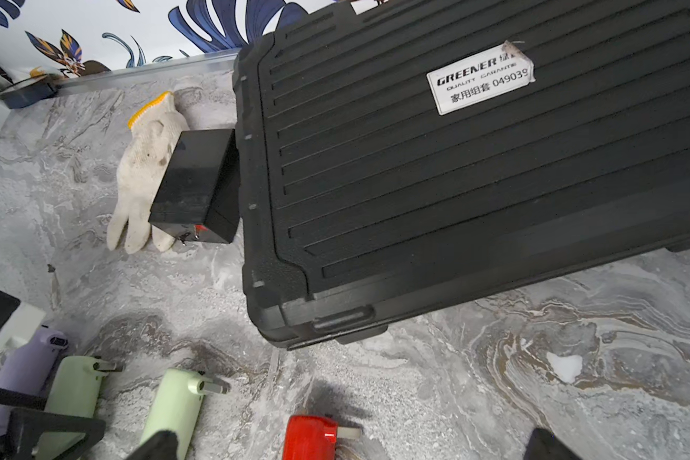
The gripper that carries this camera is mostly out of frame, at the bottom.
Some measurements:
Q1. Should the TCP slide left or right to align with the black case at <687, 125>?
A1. Looks like right.

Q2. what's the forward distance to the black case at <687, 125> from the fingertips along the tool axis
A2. 5.7in forward.

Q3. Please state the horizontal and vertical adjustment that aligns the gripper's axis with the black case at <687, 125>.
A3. Go 7.3in right and 2.3in up.

